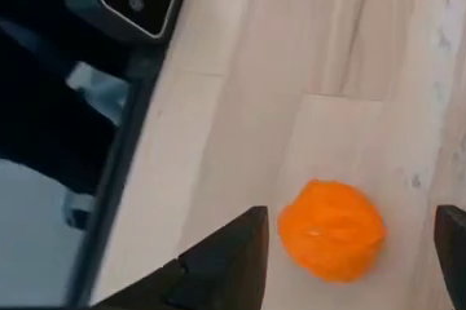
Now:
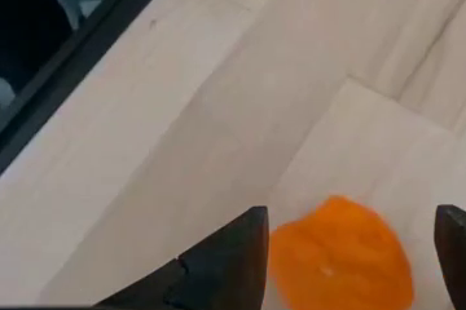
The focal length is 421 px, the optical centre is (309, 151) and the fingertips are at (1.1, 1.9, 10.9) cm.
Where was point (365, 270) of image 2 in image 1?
[346, 228]
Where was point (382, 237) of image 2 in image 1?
[354, 201]
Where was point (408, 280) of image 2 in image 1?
[381, 227]
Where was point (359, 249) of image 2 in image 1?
[338, 214]
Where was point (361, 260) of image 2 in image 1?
[341, 221]
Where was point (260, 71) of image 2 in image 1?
[241, 115]
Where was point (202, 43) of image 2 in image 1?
[196, 112]
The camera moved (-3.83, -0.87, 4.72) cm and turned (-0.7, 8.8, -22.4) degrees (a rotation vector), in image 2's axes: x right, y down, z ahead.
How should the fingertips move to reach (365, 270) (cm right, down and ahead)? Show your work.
In image 1: (346, 228)
Lens distortion: small
Corrected for the turn = (346, 228) rotated by (0.7, -8.8, 22.4) degrees = (252, 219)
Shift in x = 252 − 365 = -113 px
Pixels from centre = 252 − 309 = -57 px
Depth = (focal length × move right − pixels from centre × move ahead) ÷ shift = (421 × (-3.83) − (-57) × 4.72) ÷ (-113) = (-1612.43 − (-269.04)) ÷ (-113) = -1343.39 ÷ (-113) = 11.9 cm
Right of the camera = (x − centre x) × depth ÷ focal length = (365 − 309) × 11.9 ÷ 421 = 1.6 cm
Down from the camera = (y − centre y) × depth ÷ focal length = (270 − 151) × 11.9 ÷ 421 = 3.4 cm
Offset = (right, down, depth) − fingertips = (1.6, 3.4, 11.9) − (1.1, 1.9, 10.9) = (0.5, 1.5, 1.0) cm
Between the fingers? maybe
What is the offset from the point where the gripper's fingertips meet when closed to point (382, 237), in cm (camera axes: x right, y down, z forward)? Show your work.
In image 1: (354, 201)
Lens distortion: small
Corrected for the turn = (354, 201) rotated by (0.7, -8.8, 22.4) degrees = (269, 197)
Shift in x = 269 − 382 = -113 px
Pixels from centre = 269 − 309 = -40 px
Depth = (focal length × move right − pixels from centre × move ahead) ÷ shift = (421 × (-3.83) − (-40) × 4.72) ÷ (-113) = (-1612.43 − (-188.8)) ÷ (-113) = -1423.63 ÷ (-113) = 12.6 cm
Right of the camera = (x − centre x) × depth ÷ focal length = (382 − 309) × 12.6 ÷ 421 = 2.2 cm
Down from the camera = (y − centre y) × depth ÷ focal length = (237 − 151) × 12.6 ÷ 421 = 2.6 cm
Offset = (right, down, depth) − fingertips = (2.2, 2.6, 12.6) − (1.1, 1.9, 10.9) = (1.1, 0.7, 1.7) cm
Between the fingers? maybe
